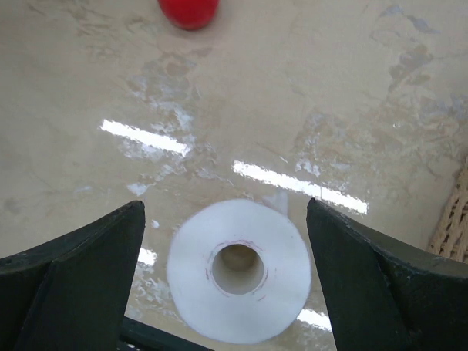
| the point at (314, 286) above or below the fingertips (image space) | below |
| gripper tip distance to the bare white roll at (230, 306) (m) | 0.114 |
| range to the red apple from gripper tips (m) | 0.282 |
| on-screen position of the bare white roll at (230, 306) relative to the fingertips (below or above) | below |
